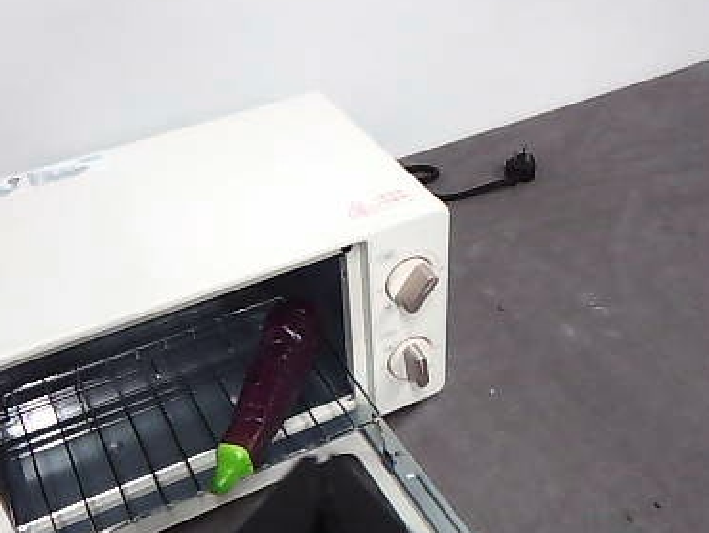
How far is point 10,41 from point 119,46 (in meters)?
0.097

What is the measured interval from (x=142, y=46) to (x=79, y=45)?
2.31 inches

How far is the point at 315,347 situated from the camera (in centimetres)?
62.8

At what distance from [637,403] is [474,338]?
0.484ft

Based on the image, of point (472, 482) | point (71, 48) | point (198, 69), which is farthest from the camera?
point (198, 69)

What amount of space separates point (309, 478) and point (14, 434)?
596 mm

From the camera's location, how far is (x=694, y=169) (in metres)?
0.974

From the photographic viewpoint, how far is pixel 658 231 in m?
0.890

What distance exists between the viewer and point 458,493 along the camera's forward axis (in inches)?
25.42

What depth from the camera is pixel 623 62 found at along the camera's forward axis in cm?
111.8

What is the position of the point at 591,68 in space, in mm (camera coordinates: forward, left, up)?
(1098, -290, 243)

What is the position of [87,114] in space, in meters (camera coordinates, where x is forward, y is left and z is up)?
(0.838, 0.257, 0.147)

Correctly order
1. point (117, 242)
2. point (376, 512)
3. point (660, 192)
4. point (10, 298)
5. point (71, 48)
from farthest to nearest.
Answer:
point (660, 192)
point (71, 48)
point (117, 242)
point (10, 298)
point (376, 512)

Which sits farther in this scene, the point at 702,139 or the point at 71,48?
the point at 702,139

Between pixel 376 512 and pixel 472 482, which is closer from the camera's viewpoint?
pixel 376 512

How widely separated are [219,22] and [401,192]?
0.354m

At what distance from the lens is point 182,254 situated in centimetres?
55.1

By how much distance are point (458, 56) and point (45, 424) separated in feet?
1.995

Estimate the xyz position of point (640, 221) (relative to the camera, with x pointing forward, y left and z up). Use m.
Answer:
(0.904, -0.291, 0.045)

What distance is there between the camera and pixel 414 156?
40.96 inches

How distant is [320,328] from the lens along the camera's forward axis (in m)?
0.652

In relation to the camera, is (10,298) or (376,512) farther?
(10,298)

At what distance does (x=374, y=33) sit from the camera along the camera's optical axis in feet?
3.055
